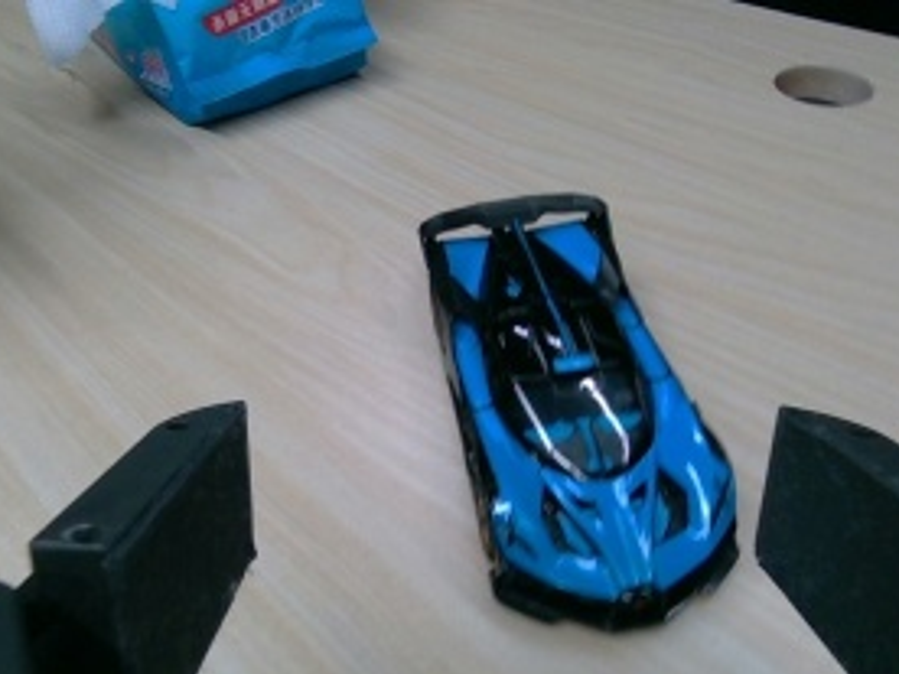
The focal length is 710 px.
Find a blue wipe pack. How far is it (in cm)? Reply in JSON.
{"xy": [219, 56], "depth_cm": 35.8}
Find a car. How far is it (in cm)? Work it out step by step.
Pixel: (597, 463)
Edge pixels: (461, 436), (681, 388)
Apparent span = √((681 - 461)² + (436 - 388)²) = 225 px
Actual span ≈ 6.4 cm
Distance from the camera = focal length · actual span / apparent span = 710 · 6.4 / 225 = 20.2 cm
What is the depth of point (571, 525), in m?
0.18
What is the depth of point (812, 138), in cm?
33.9
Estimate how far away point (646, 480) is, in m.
0.18
